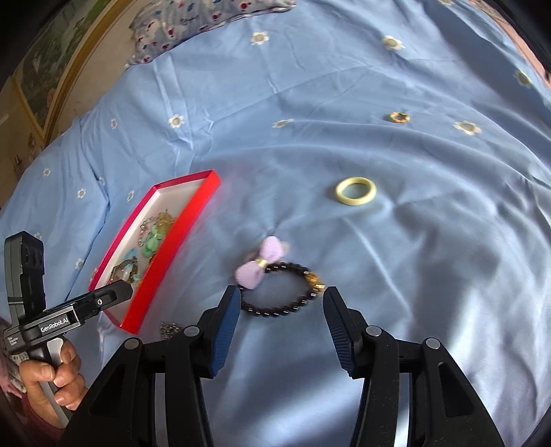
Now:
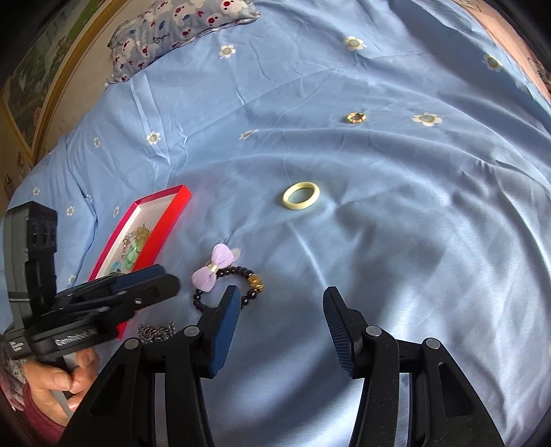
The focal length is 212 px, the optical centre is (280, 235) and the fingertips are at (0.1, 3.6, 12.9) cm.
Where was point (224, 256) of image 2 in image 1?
[273, 250]
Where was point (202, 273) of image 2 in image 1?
[247, 268]
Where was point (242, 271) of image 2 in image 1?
[295, 267]
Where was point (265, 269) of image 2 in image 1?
[323, 267]
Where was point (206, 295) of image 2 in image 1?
[250, 293]
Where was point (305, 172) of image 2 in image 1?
[358, 167]
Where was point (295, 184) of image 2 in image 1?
[348, 179]
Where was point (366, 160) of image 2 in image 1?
[420, 161]
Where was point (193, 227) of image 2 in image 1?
[226, 216]
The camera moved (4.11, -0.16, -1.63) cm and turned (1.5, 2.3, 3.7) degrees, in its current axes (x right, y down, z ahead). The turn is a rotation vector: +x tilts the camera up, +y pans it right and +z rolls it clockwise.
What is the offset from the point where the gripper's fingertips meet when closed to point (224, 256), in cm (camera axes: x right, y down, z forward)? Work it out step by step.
Match in image 1: (273, 250)
Lens distortion: small
Corrected for the turn = (273, 250) rotated by (-1.5, -2.3, -3.7) degrees = (266, 256)
Disparity in x = 266 - 224 = 42 px
Pixels from centre = 266 - 280 = -14 px
Depth = (focal length * move right - pixels from centre * move ahead) / disparity = (212 * 4.11 - (-14) * (-1.63)) / 42 = (871.32 - 22.82) / 42 = 848.5 / 42 = 20.2 cm
Right of the camera ~ -5.5 cm
Down from the camera ~ 2.1 cm
From the fingertips = (right, down, depth) - fingertips = (-5.5, 2.1, 20.2) - (0.1, 3.6, 12.9) = (-5.6, -1.5, 7.3) cm
Between the fingers? no
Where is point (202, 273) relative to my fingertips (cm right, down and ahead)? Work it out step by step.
Match in image 1: (247, 268)
Lens distortion: too large to triangulate
Estimated depth ~ 18.4 cm
Right of the camera ~ -7.2 cm
Down from the camera ~ 3.5 cm
From the fingertips = (right, down, depth) - fingertips = (-7.2, 3.5, 18.4) - (0.1, 3.6, 12.9) = (-7.3, -0.1, 5.5) cm
Between the fingers? no
